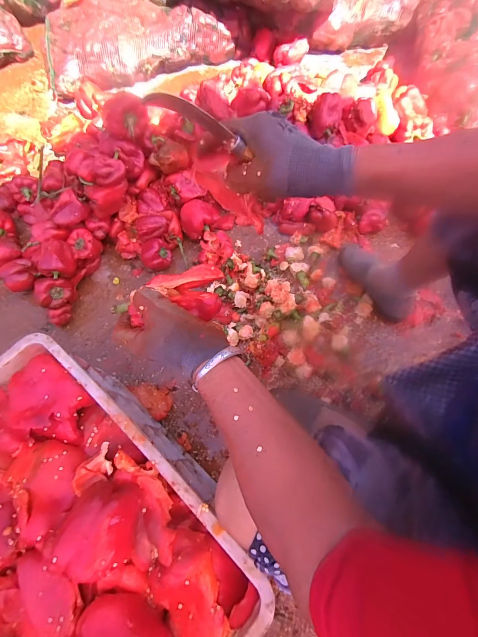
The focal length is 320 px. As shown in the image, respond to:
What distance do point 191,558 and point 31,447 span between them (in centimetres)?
27.1

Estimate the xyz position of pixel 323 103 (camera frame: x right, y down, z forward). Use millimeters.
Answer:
(229, -586, 863)

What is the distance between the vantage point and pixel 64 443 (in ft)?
1.488

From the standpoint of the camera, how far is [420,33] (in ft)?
3.634

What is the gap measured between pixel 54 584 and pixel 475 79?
4.916ft

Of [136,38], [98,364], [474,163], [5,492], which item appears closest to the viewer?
[474,163]

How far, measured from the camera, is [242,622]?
0.369 m

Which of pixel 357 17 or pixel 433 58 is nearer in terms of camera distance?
pixel 433 58

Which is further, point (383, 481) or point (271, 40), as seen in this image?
point (271, 40)

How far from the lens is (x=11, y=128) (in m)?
1.163

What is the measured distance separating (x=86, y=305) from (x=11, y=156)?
0.606m

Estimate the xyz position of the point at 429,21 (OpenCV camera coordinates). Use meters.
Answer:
(0.668, -1.042, 1.108)

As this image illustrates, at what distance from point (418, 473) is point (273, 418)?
0.178 metres

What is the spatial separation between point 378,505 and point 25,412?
1.512ft

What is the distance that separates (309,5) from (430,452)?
1427 millimetres

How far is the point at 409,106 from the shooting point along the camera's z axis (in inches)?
38.53

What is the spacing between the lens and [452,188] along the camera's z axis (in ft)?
0.943

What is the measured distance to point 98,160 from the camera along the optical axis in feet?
2.497

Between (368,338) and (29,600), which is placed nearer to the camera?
(29,600)

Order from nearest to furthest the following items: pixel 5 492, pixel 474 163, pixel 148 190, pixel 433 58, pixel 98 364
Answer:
1. pixel 474 163
2. pixel 5 492
3. pixel 98 364
4. pixel 148 190
5. pixel 433 58

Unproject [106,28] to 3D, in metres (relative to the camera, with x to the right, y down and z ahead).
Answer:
(-0.497, -1.089, 1.189)

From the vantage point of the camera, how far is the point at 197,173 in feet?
1.173

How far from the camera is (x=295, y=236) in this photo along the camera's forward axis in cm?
91.0
